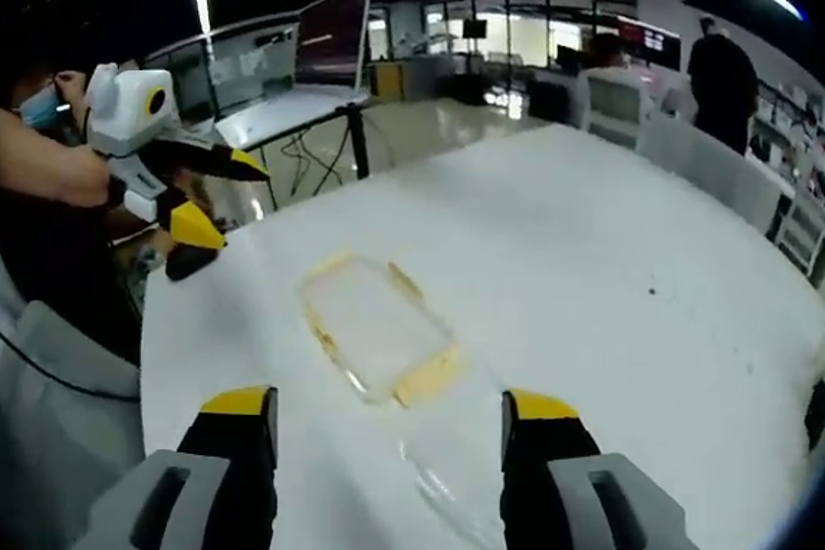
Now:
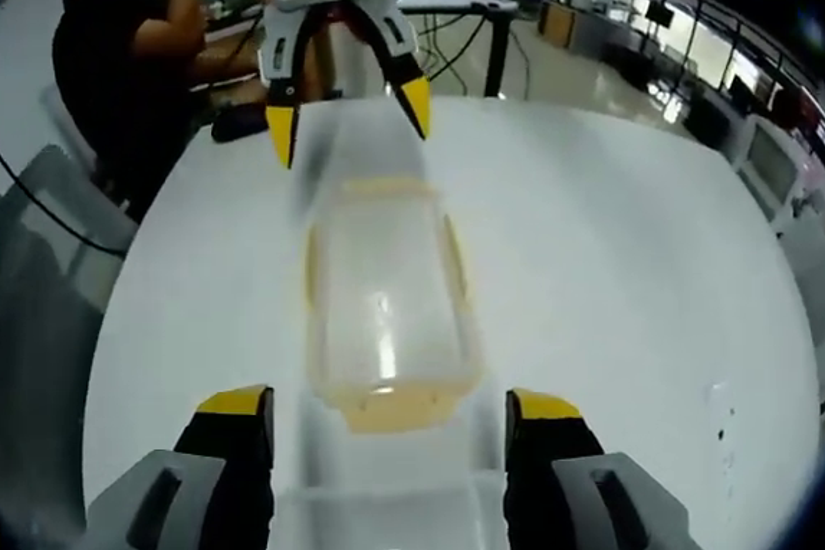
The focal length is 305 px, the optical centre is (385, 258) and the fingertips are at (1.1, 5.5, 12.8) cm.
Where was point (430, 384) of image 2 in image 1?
[437, 355]
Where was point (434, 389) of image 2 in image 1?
[441, 354]
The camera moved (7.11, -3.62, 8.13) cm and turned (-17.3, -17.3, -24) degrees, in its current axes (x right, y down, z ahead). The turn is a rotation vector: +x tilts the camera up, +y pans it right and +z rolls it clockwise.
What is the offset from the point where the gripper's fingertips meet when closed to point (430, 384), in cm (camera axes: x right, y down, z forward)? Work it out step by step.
In image 1: (437, 355)
Lens distortion: small
Without the rotation = (437, 355) rotated by (17.3, 17.3, 24) degrees = (504, 298)
Shift in y = 298 - 384 = -86 px
Pixels from centre = 298 - 258 = 40 px
Depth = (focal length · move down - pixels from centre · move ahead) / shift = (305 · (-3.62) - 40 · 8.13) / (-86) = (-1104.1 - 325.2) / (-86) = -1429.3 / (-86) = 16.6 cm
Right of the camera ≈ 2.6 cm
Down from the camera ≈ 7.3 cm
Offset = (right, down, depth) - fingertips = (2.6, 7.3, 16.6) - (1.1, 5.5, 12.8) = (1.5, 1.8, 3.8) cm
Is that point where the fingertips would close? no
